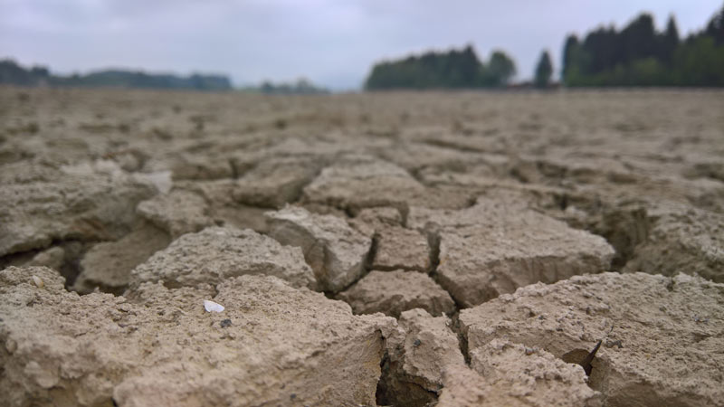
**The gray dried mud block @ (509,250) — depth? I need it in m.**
0.329 m

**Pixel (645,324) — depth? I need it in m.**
0.301 m

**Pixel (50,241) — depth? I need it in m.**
0.333 m

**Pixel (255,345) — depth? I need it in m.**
0.292 m

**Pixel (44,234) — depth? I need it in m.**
0.332 m

